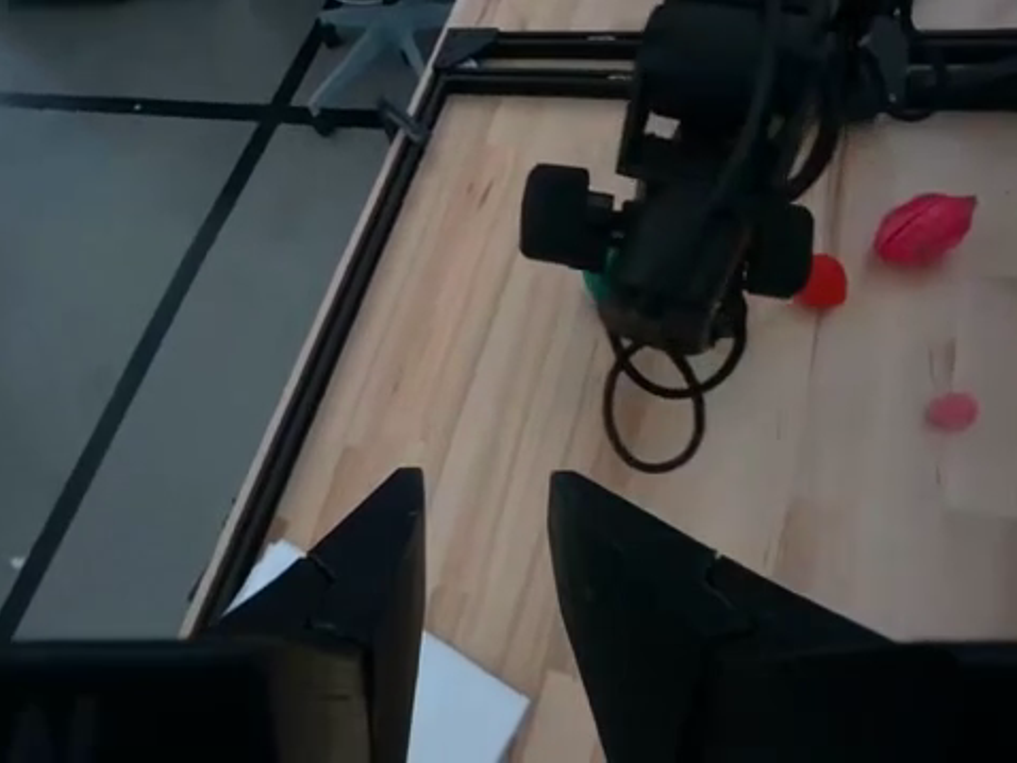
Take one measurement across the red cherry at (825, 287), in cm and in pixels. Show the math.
Real span ≈ 4.0 cm
Edge pixels: (817, 308), (837, 259)
Span in pixels = √((837 - 817)² + (308 - 259)²) = 53 px
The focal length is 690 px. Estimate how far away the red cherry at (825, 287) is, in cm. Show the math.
Depth = focal length · real span / span in pixels = 690 · 4.0 / 53 = 52.1 cm
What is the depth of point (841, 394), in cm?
51.3
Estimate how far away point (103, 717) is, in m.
0.036
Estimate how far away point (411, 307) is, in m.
0.648
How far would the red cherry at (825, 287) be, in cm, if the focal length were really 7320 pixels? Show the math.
Depth = focal length · real span / span in pixels = 7320 · 4.0 / 53 = 552.5 cm
